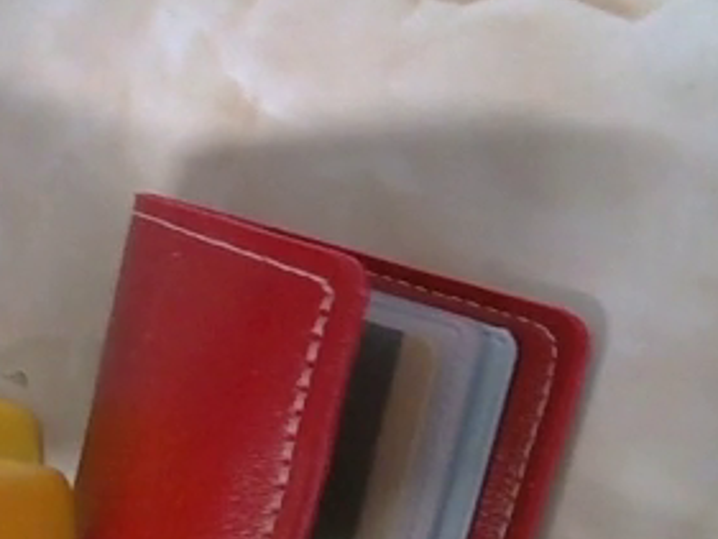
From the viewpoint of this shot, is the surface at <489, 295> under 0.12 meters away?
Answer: No.
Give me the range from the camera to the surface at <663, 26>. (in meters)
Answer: About 0.143 meters.
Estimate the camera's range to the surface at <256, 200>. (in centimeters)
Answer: About 17.5 centimeters.
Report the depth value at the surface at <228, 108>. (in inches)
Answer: About 7.1 inches.
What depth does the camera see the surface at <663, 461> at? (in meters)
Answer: About 0.137 meters.
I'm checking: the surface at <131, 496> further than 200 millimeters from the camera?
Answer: No.
